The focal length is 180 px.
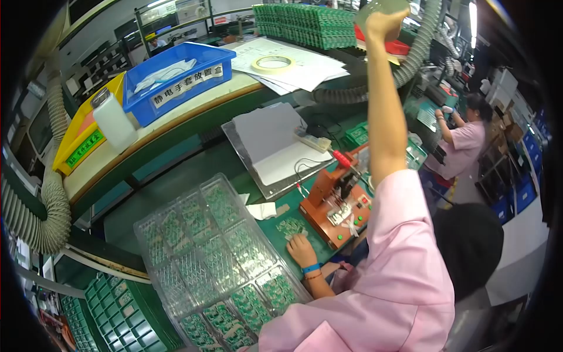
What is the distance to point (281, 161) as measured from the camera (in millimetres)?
792

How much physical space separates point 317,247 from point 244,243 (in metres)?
0.284

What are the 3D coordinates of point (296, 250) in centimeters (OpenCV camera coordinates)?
(5.9, 21.5, 54.0)

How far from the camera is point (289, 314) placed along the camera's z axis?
0.741 ft

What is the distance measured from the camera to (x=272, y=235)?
644mm

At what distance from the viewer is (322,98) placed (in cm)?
83.2

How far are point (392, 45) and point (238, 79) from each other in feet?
2.719

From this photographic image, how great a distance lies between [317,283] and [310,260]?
3.22 inches

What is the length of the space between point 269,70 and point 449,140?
1.423 m

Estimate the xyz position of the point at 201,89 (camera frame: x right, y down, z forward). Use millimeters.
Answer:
(-155, -189, 308)

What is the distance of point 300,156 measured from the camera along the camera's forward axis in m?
0.798

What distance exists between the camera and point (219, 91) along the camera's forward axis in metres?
0.320

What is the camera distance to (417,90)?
123.3 cm

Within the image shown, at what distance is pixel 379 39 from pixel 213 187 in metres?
0.634

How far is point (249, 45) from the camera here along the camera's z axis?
1.469 feet

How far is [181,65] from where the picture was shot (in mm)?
399

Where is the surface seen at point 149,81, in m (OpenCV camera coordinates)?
(-0.388, -0.306, 0.381)
